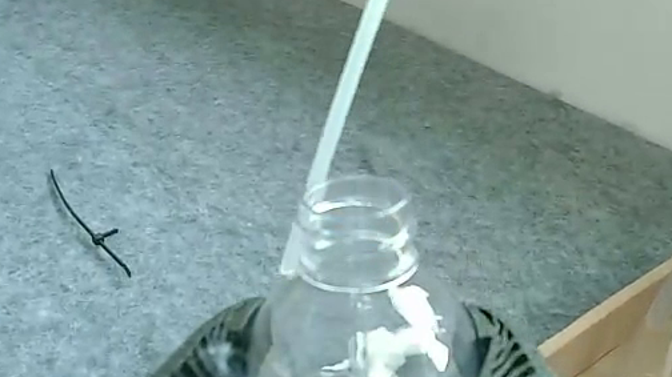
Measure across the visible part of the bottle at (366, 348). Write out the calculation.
Real size ≈ 4.1 cm
Opposite edges: (250, 348), (475, 348)
Apparent size = 475 − 250 = 225 px
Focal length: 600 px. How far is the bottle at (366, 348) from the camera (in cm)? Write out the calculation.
Distance = focal length × real size / apparent size = 600 × 4.1 / 225 = 10.9 cm
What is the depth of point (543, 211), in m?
0.374
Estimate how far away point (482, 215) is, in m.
0.364
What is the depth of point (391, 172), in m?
0.389
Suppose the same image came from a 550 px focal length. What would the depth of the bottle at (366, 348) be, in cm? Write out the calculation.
Distance = focal length × real size / apparent size = 550 × 4.1 / 225 = 10.0 cm
